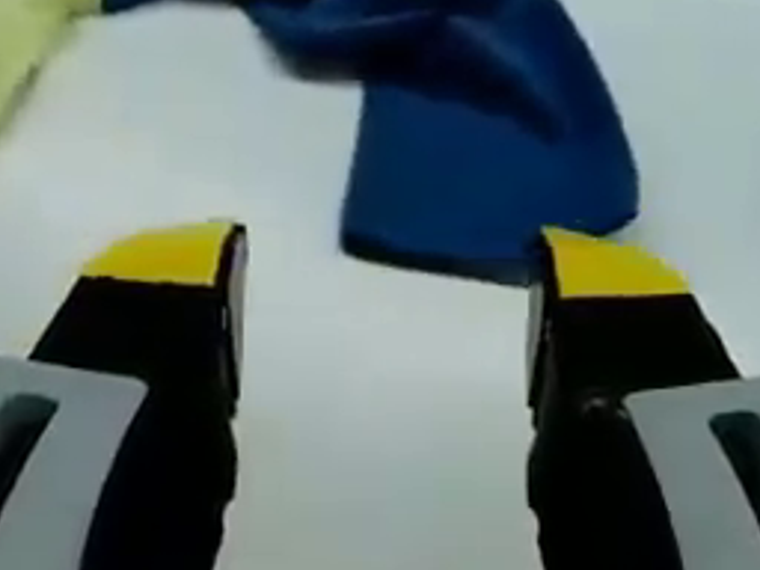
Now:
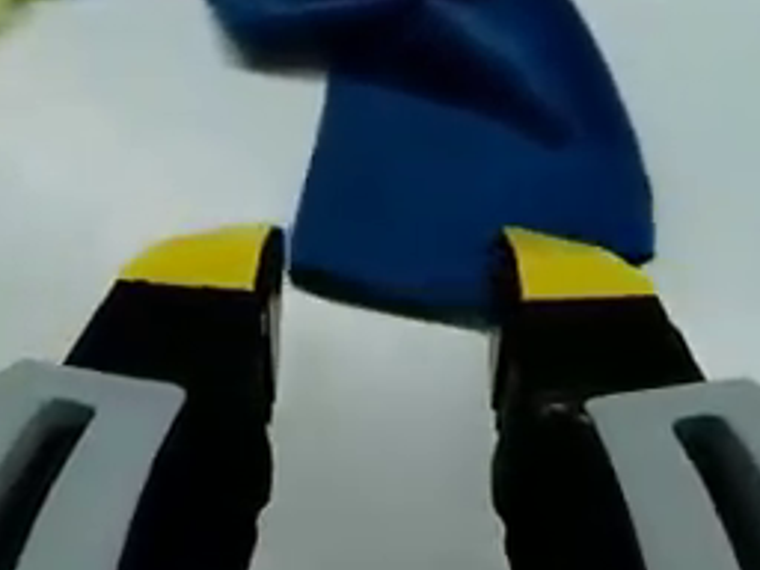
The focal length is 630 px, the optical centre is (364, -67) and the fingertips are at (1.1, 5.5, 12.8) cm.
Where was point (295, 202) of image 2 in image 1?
[342, 190]
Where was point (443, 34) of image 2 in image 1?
[466, 48]
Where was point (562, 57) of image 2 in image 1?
[560, 66]
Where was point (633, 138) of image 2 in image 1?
[621, 131]
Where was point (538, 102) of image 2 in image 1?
[540, 103]
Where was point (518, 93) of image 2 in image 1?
[525, 96]
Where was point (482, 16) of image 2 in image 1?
[496, 32]
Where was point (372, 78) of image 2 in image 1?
[403, 86]
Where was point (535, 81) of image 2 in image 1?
[538, 85]
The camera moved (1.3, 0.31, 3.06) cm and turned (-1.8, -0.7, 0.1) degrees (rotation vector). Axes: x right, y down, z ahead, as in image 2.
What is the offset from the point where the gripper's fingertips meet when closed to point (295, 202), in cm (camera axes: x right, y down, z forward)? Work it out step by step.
Match in image 1: (342, 190)
Lens distortion: too large to triangulate
Depth ≈ 14.2 cm
Right of the camera ≈ -1.7 cm
Down from the camera ≈ 6.5 cm
Offset = (right, down, depth) - fingertips = (-1.7, 6.5, 14.2) - (1.1, 5.5, 12.8) = (-2.8, 1.0, 1.4) cm
Would closing now pinch that exact spot? maybe
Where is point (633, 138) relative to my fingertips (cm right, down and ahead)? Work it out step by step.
Match in image 1: (621, 131)
Lens distortion: too large to triangulate
Depth ≈ 14.1 cm
Right of the camera ≈ 6.7 cm
Down from the camera ≈ 5.1 cm
Offset = (right, down, depth) - fingertips = (6.7, 5.1, 14.1) - (1.1, 5.5, 12.8) = (5.6, -0.4, 1.3) cm
Would closing now pinch that exact spot? no
